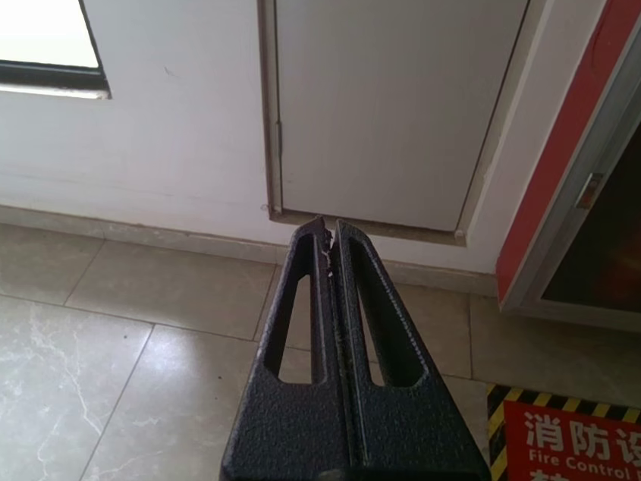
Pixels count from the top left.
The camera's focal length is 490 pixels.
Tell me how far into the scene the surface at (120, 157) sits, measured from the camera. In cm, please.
135 cm
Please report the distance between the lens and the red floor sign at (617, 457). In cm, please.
117 cm
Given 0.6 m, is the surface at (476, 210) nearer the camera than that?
Nope
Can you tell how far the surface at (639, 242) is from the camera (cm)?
107 cm
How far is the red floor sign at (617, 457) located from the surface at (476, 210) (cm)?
67 cm
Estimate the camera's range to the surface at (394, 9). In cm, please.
103 cm
